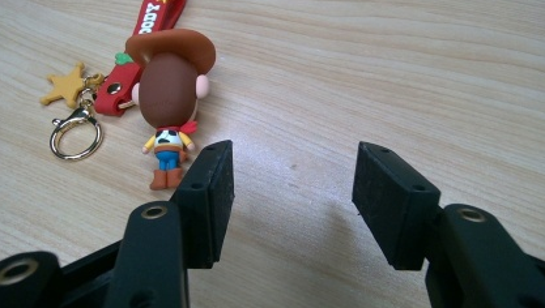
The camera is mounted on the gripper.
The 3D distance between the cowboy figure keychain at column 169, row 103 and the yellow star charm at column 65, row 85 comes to 73 mm.
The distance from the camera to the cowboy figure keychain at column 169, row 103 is 118 mm.
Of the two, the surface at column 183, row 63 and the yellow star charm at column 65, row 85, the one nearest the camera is the surface at column 183, row 63.
